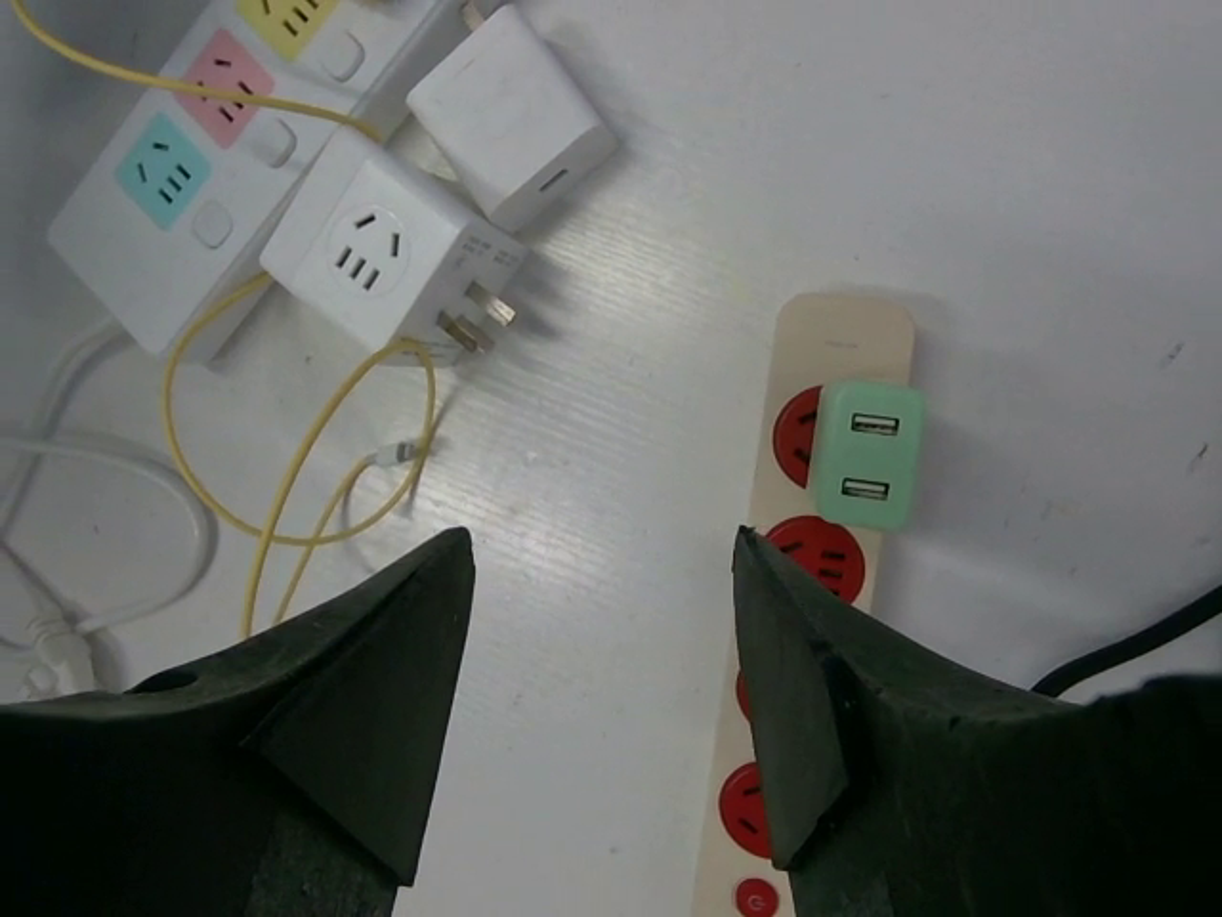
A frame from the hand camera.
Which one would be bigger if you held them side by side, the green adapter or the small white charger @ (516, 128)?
The small white charger
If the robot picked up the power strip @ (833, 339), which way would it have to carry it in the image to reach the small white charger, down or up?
Up
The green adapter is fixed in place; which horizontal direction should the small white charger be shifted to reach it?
Right
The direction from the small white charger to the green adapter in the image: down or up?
Down
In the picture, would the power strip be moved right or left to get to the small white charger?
Left
